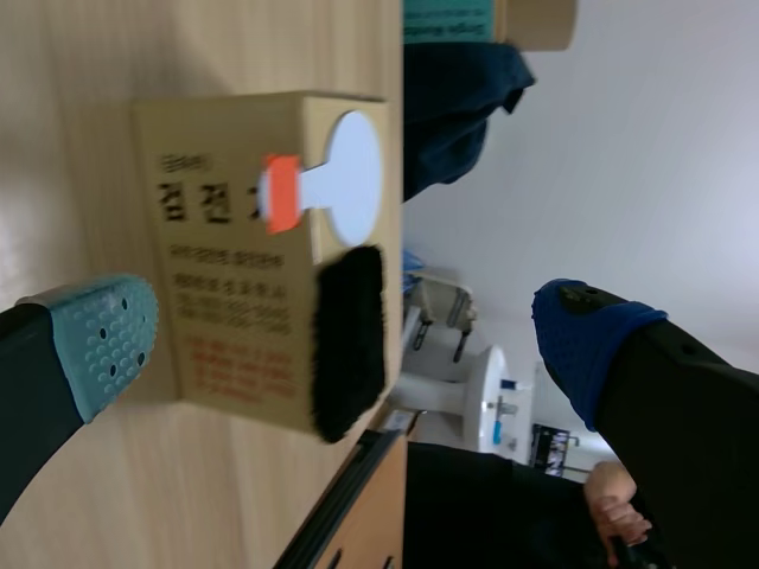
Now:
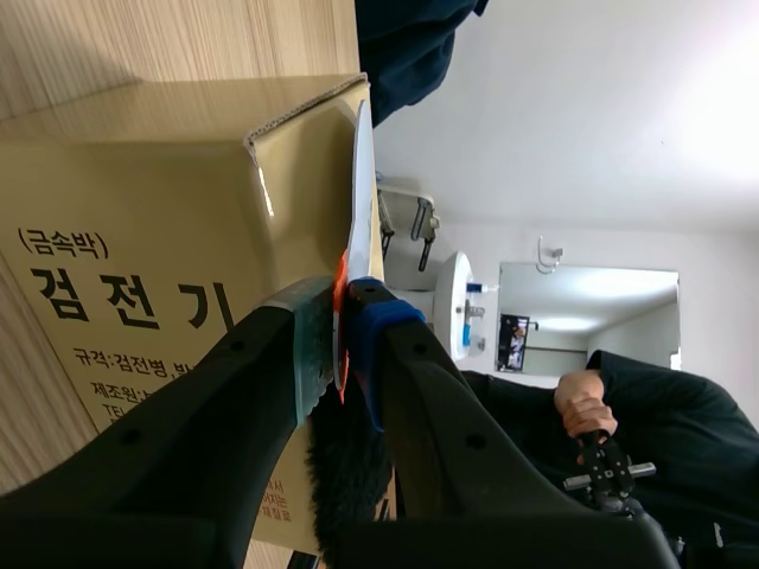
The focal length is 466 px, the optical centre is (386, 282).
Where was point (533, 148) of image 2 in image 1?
[569, 248]
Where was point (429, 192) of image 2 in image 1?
[468, 284]
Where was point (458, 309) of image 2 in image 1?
[490, 405]
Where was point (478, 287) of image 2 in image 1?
[512, 384]
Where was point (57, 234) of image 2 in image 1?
[181, 157]
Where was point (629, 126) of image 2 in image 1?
[663, 232]
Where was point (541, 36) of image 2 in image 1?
[575, 145]
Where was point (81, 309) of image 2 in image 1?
[184, 212]
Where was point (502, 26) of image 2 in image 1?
[539, 135]
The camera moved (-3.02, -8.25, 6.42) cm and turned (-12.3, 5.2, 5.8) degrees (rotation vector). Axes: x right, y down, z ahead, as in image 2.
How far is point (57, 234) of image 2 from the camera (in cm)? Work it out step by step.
Match in image 1: (181, 157)
Lens distortion: small
Without the rotation = (181, 157) rotated by (12.3, -5.2, -5.8) degrees = (89, 59)
Parallax in y = 59 - 234 = -175 px
Pixels from centre = 59 - 282 = -223 px
Depth = (focal length · move down - pixels from centre · move ahead) / parallax = (466 · (-8.25) - (-223) · 6.42) / (-175) = (-3844.5 - (-1431.66)) / (-175) = -2412.84 / (-175) = 13.8 cm
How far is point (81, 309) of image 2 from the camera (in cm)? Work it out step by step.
Match in image 1: (184, 212)
Lens distortion: small
Without the rotation = (184, 212) rotated by (12.3, -5.2, -5.8) degrees = (106, 125)
Parallax in y = 125 - 309 = -184 px
Pixels from centre = 125 - 282 = -157 px
Depth = (focal length · move down - pixels from centre · move ahead) / parallax = (466 · (-8.25) - (-157) · 6.42) / (-184) = (-3844.5 - (-1007.94)) / (-184) = -2836.56 / (-184) = 15.4 cm
